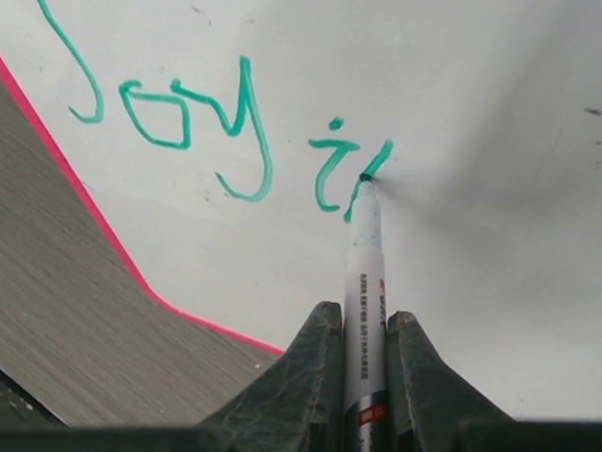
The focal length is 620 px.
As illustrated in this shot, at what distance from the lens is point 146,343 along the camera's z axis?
411 mm

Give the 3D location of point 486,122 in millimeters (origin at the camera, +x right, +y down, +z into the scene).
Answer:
(46, -25, 148)

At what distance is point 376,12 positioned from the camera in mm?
136

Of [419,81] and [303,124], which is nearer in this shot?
[419,81]

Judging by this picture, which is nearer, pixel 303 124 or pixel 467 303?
pixel 303 124

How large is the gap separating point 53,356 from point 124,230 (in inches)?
6.75

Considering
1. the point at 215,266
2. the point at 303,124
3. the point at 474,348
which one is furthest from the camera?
the point at 215,266

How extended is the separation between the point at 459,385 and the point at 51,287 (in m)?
0.386

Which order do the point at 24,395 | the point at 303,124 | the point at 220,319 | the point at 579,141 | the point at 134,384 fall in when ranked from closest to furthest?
the point at 579,141 < the point at 303,124 < the point at 220,319 < the point at 134,384 < the point at 24,395

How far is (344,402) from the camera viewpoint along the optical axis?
0.110 m

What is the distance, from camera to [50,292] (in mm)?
430

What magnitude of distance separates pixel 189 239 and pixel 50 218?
17.3cm

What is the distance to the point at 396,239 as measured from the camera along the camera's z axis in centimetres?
21.0

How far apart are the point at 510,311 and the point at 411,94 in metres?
0.102

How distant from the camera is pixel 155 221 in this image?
287 millimetres

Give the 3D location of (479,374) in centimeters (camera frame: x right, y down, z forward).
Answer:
(8.1, 6.7, 26.9)

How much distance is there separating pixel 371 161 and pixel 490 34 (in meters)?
0.061

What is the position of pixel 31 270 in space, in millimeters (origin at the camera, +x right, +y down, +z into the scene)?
(-177, 30, 433)

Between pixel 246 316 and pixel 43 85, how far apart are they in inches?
6.40

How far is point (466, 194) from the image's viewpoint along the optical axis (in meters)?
0.173

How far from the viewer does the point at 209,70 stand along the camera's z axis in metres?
0.180

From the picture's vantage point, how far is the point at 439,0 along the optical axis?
126 millimetres

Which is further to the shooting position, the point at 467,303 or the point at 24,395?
the point at 24,395
